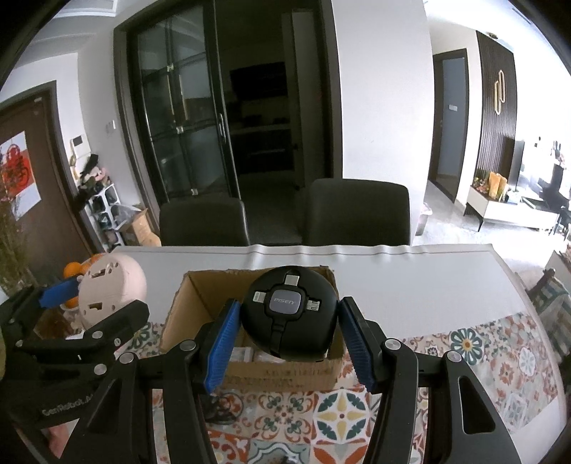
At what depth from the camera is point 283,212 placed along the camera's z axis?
222.6 cm

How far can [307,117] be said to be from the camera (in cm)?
128.4

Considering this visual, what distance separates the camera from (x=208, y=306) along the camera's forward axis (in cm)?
38.6

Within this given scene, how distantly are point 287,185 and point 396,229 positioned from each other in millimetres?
2289

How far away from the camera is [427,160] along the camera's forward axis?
115.0 cm

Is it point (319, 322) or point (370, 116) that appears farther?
point (370, 116)

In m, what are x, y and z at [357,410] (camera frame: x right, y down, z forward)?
(0.109, 0.262, 0.264)

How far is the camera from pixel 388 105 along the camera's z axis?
39.00 inches

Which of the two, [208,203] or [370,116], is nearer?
[208,203]

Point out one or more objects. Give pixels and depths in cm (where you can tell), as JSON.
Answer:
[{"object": "open cardboard box", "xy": [199, 296], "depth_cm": 36.6}, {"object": "black round PISEN cable reel", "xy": [289, 321]}]

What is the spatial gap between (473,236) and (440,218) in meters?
0.457

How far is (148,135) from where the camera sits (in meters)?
1.291

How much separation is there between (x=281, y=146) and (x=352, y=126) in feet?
6.135

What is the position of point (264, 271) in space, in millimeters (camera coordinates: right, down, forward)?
(-37, 38, 327)

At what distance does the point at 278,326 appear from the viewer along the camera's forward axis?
0.104 metres

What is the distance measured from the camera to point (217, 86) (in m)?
1.082

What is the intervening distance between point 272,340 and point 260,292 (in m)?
0.027
